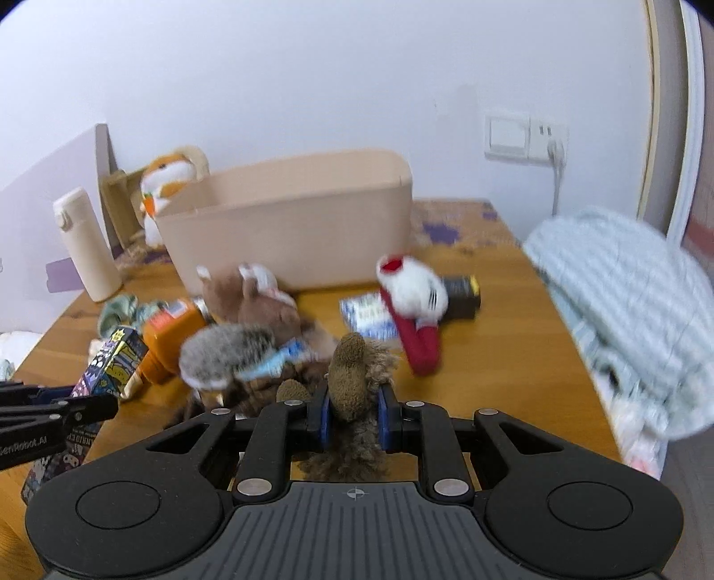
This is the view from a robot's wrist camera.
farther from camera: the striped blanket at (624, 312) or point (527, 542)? striped blanket at (624, 312)
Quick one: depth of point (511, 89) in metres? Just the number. 0.442
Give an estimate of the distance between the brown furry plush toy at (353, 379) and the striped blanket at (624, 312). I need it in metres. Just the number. 0.366
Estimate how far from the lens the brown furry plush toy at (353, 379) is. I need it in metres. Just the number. 0.129
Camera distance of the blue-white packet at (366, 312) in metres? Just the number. 0.303
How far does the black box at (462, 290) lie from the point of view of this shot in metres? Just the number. 0.301
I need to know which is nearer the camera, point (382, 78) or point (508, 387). point (508, 387)
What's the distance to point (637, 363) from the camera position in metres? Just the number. 0.273
